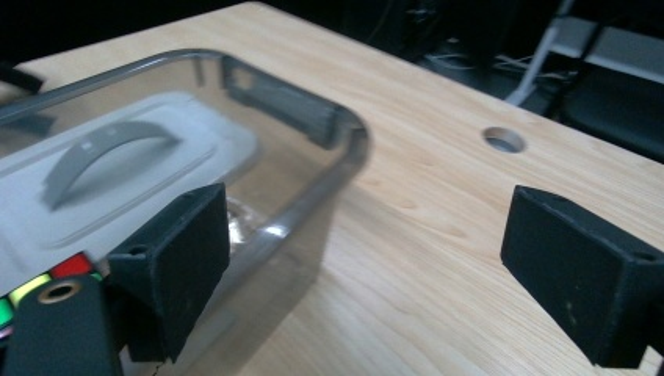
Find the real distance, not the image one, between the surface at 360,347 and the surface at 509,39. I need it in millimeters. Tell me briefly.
The 3D distance between the surface at 360,347 and the surface at 509,39 comes to 2093 millimeters.
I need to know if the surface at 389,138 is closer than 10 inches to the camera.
No.
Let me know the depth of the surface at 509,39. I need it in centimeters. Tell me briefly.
In camera coordinates, the surface at 509,39 has a depth of 184.8 centimeters.
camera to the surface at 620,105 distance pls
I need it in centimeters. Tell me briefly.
From the viewpoint of this photo, the surface at 620,105 is 85.6 centimeters away.
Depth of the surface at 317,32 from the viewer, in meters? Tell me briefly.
The surface at 317,32 has a depth from the camera of 0.587 meters.
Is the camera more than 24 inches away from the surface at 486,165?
No.
